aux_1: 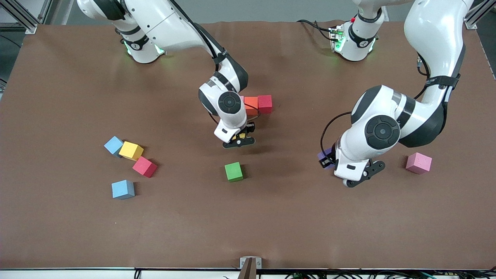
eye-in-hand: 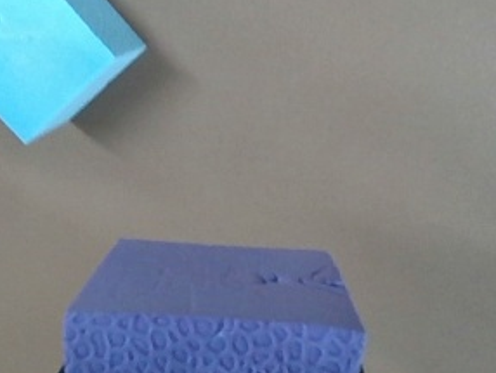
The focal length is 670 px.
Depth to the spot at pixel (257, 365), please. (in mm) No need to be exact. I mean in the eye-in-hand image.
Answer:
138 millimetres
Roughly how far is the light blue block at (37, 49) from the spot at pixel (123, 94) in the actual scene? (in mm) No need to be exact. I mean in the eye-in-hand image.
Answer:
70 millimetres
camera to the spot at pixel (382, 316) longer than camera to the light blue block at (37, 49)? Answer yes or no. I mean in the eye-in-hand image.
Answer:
Yes
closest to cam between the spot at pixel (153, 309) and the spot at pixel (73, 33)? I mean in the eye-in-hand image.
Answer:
The spot at pixel (153, 309)
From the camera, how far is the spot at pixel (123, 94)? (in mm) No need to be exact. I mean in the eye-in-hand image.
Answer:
358 millimetres
